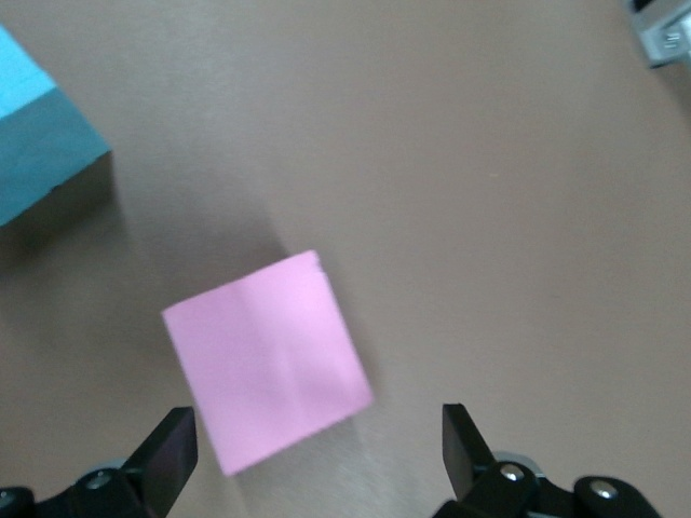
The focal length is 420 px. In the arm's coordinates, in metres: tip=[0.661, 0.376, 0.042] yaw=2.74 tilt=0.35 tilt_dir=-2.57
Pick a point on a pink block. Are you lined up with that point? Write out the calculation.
Pink block: at (272, 367)
Spot straight below the gripper: (320, 412)
Gap right in the image ≈ -0.020 m
Gap up in the image ≈ 0.019 m
Image right, in the arm's axes = (cos(yaw), sin(yaw)) = (cos(2.74), sin(2.74)) = (-0.920, 0.391)
Image up, in the arm's axes = (-sin(yaw), cos(yaw)) = (-0.391, -0.920)
Move = gap right × image right + gap up × image up = -0.020 × (-0.920, 0.391) + 0.019 × (-0.391, -0.920) = (0.011, -0.025) m
New position = tip + move = (0.661, 0.376) + (0.011, -0.025) = (0.672, 0.351) m
Distance to move = √(0.011² + (-0.025)²) = 0.027 m
Lined up (within 0.02 m)? 0.027 ≥ 0.02, so no
